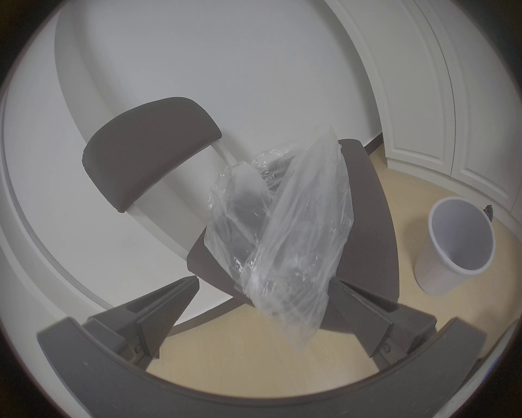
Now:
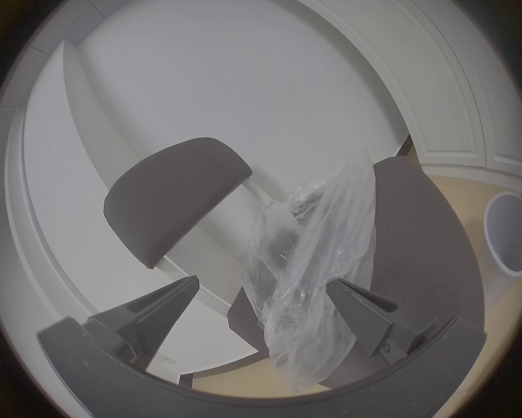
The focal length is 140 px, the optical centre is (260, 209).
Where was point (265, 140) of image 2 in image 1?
[240, 107]
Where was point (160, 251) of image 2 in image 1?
[131, 198]
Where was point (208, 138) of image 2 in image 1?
[184, 98]
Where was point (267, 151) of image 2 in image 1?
[241, 118]
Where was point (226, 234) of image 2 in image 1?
[192, 193]
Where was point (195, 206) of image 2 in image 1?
[165, 159]
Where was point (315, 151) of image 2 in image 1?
[287, 126]
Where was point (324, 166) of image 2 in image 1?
[293, 141]
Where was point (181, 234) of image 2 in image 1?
[150, 182]
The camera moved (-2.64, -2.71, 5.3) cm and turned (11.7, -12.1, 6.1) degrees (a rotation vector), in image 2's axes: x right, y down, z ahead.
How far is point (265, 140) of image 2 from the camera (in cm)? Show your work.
Same point in image 1: (240, 107)
Lens distortion: too large to triangulate
Depth ≈ 54.5 cm
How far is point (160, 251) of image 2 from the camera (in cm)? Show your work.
Same point in image 1: (131, 198)
Lens distortion: too large to triangulate
Depth ≈ 21.8 cm
